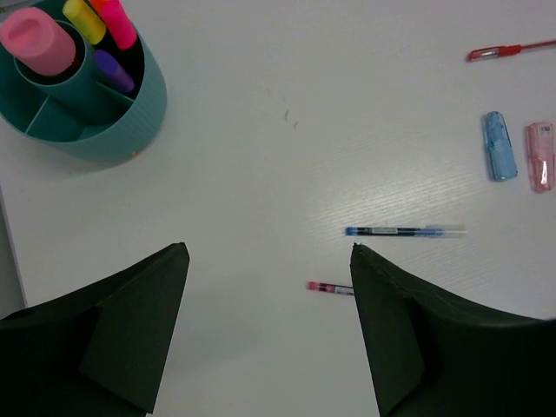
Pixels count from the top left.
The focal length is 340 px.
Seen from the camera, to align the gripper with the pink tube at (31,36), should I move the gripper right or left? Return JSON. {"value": "left"}
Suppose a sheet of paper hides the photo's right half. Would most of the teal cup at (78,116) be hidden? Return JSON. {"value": "no"}
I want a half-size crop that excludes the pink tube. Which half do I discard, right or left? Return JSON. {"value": "left"}
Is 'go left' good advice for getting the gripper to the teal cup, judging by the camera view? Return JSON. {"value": "yes"}
